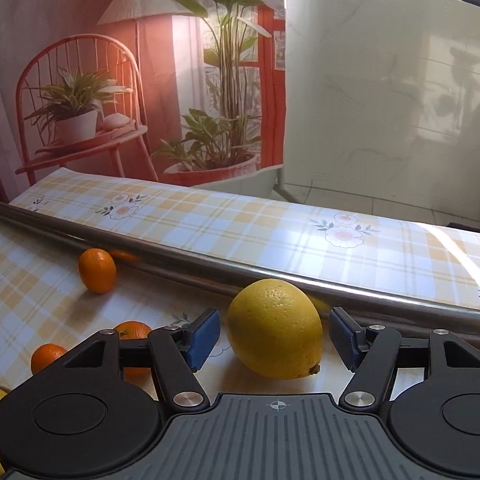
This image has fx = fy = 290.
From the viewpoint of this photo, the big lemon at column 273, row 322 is 15 centimeters away.
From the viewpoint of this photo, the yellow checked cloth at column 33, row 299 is 21 centimeters away.
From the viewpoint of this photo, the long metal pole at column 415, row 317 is 18 centimeters away.
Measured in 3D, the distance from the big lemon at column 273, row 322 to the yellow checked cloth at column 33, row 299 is 25 centimeters.
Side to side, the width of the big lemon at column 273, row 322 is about 5 centimeters.
